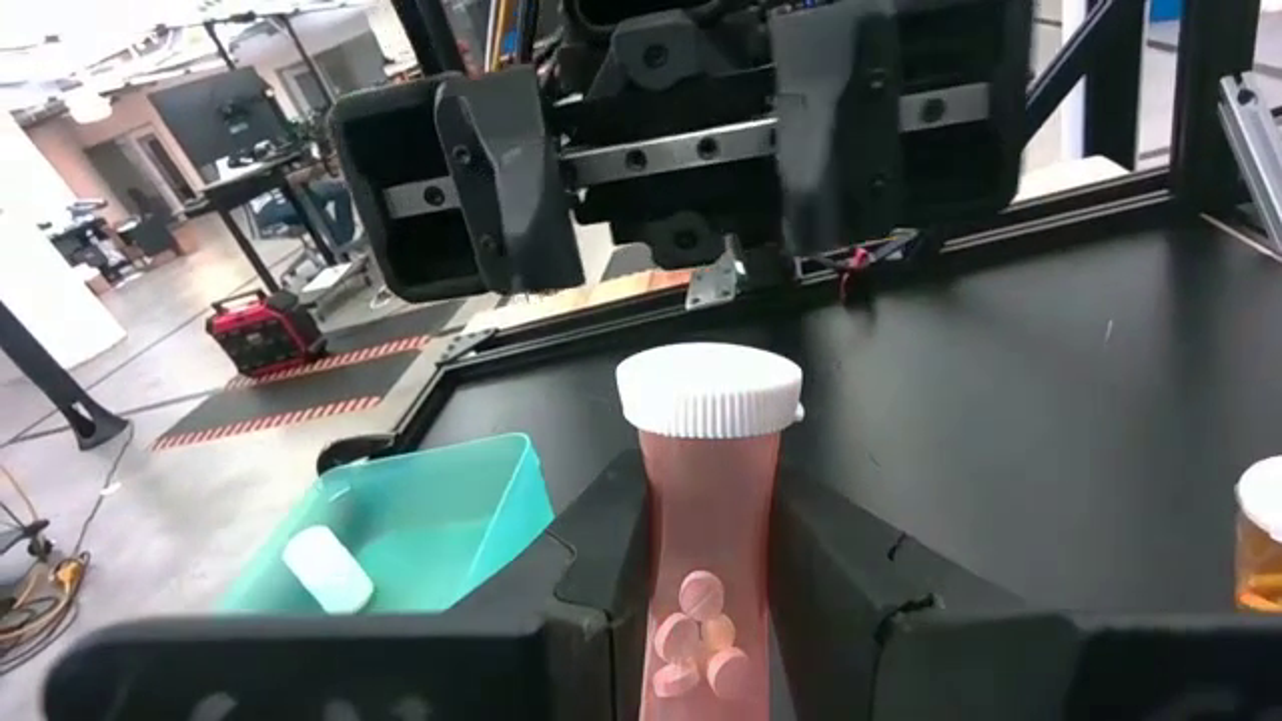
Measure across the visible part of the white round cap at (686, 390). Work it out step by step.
Real size ≈ 2.5 cm
Edges: (619, 390), (800, 390)
Size in pixels = 800 − 619 = 181 px
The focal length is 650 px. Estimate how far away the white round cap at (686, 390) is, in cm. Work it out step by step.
Distance = focal length × real size ÷ size in pixels = 650 × 2.5 ÷ 181 = 9.0 cm
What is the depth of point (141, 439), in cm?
316.7
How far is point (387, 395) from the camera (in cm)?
269.1
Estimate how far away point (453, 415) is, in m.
0.644
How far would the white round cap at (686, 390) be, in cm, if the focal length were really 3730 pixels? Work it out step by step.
Distance = focal length × real size ÷ size in pixels = 3730 × 2.5 ÷ 181 = 51.5 cm
